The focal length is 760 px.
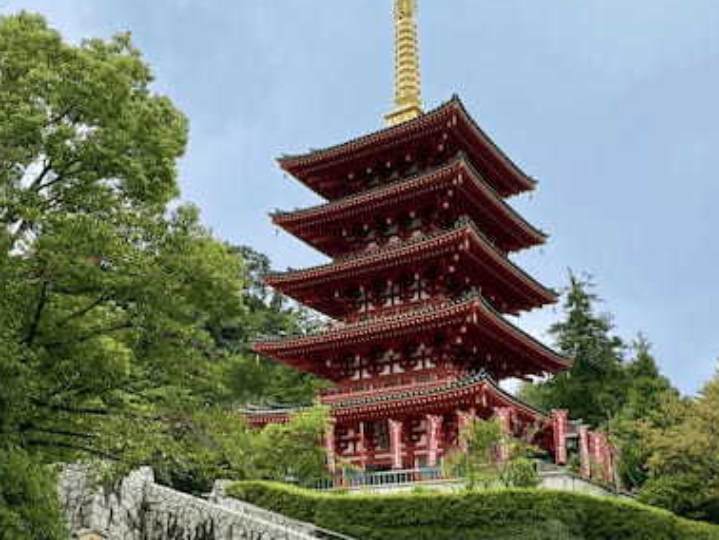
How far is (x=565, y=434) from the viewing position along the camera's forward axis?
1061 inches

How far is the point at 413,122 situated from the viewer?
2820 centimetres

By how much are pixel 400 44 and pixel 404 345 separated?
16.0m

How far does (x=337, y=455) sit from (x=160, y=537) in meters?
7.55

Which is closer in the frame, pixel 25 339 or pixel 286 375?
pixel 25 339

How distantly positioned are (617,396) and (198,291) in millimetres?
39515

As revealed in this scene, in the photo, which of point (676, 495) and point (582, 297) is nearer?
point (676, 495)

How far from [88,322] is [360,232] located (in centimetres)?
2010

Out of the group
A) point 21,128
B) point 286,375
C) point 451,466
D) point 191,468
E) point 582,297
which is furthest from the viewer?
point 582,297

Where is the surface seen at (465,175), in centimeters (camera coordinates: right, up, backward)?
(359, 320, -2681)

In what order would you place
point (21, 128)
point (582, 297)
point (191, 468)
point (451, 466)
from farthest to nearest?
point (582, 297), point (451, 466), point (191, 468), point (21, 128)

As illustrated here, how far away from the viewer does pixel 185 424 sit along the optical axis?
35.4 feet

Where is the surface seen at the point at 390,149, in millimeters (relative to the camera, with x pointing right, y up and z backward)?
(1159, 4568, -29602)

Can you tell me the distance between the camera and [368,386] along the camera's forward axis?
26643 millimetres

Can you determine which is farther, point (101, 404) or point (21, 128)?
point (101, 404)

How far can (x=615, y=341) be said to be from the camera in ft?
157

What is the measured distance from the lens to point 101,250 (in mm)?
9475

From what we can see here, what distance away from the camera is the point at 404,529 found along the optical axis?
17693 mm

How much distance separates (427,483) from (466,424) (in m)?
2.17

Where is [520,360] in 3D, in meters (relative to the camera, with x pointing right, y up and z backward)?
(6.00, -3.42, -28.83)

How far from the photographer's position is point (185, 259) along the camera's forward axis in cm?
1050

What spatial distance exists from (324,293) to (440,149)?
22.9 feet

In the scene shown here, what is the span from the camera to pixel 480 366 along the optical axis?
27498 millimetres
